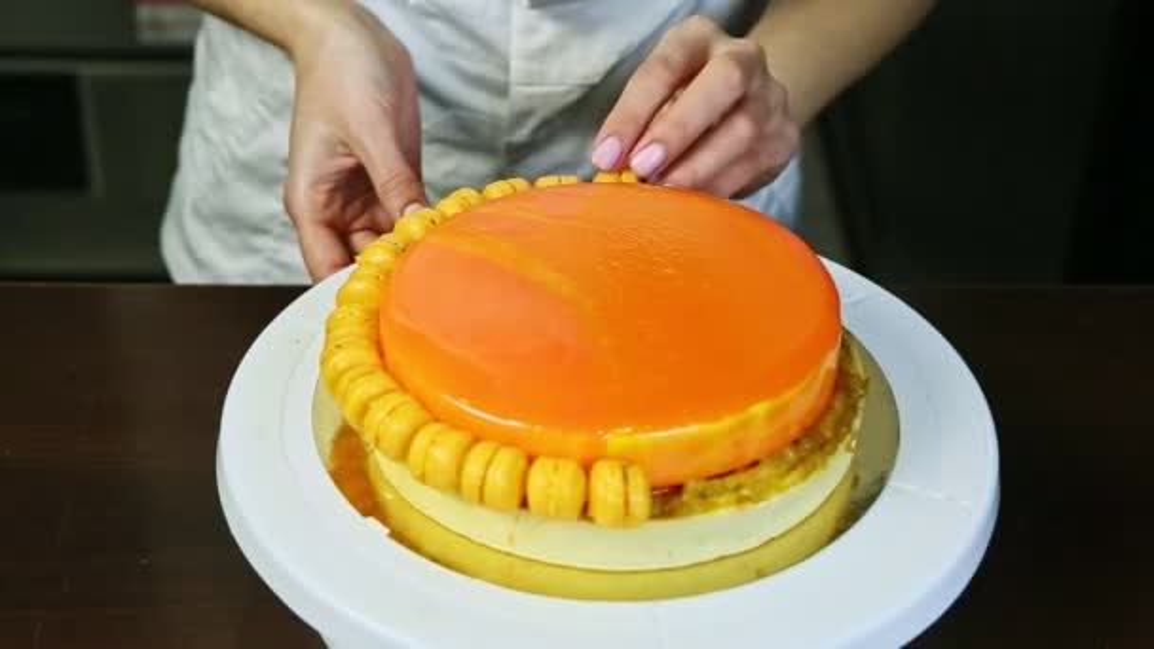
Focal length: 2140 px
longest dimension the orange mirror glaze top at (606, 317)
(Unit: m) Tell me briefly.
My estimate is 0.17 metres.
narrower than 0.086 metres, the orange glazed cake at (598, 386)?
no
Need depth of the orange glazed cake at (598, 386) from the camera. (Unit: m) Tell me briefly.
Looks like 0.78 metres.
